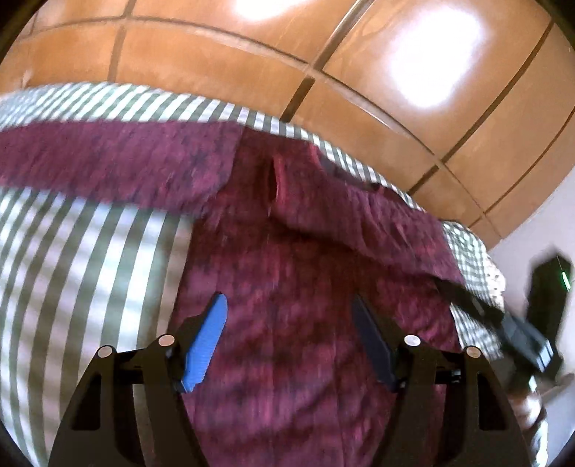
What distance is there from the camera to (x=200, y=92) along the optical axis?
1.142 ft

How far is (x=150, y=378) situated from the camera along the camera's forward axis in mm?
48

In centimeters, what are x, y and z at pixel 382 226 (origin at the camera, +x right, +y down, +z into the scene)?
(12.6, -1.0, 28.3)

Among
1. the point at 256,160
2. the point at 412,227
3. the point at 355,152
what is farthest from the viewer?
the point at 355,152

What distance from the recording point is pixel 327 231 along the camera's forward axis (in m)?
0.24

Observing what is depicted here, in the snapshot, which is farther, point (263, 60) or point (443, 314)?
point (263, 60)

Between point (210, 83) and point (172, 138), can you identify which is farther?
point (210, 83)

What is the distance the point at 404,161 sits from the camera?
49.5 centimetres

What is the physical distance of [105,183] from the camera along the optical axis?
152mm

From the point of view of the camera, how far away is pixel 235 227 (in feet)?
0.65

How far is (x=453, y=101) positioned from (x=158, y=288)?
2.053 ft

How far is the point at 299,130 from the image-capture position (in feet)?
1.30

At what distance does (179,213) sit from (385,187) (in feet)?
1.24

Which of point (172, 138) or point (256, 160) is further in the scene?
point (256, 160)

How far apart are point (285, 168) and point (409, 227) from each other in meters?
0.21

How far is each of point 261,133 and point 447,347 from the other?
0.41 metres

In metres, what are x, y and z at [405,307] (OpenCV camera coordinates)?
(0.141, 0.088, 0.234)

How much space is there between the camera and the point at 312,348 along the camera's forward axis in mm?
163

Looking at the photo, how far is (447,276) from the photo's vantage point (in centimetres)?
29.0

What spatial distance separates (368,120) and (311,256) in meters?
0.36

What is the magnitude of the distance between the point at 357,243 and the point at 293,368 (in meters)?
0.16

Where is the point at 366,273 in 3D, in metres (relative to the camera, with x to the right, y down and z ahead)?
(0.087, 0.044, 0.235)

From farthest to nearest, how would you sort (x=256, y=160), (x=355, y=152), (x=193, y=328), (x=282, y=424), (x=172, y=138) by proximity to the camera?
1. (x=355, y=152)
2. (x=256, y=160)
3. (x=172, y=138)
4. (x=282, y=424)
5. (x=193, y=328)
